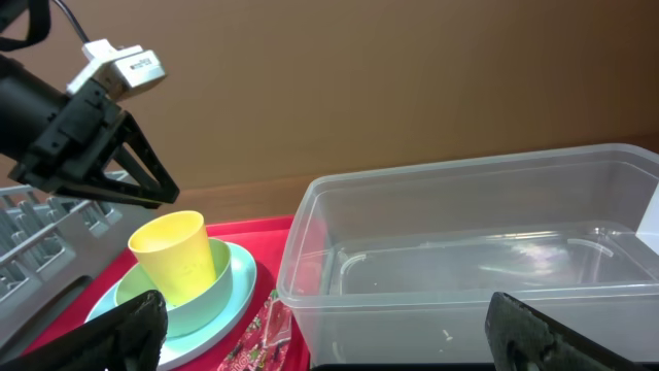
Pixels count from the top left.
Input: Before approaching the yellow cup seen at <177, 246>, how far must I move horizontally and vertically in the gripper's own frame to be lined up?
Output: left by 14.1 centimetres, then down by 11.2 centimetres
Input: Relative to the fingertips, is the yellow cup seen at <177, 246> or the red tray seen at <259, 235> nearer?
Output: the yellow cup
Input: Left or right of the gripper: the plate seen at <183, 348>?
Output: left
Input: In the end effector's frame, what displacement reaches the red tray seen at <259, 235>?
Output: left by 9.5 centimetres, then down by 18.9 centimetres, then forward by 32.5 centimetres
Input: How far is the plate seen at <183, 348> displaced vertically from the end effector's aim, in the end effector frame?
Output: down by 18.5 centimetres
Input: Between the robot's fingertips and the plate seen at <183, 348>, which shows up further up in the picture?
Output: the robot's fingertips
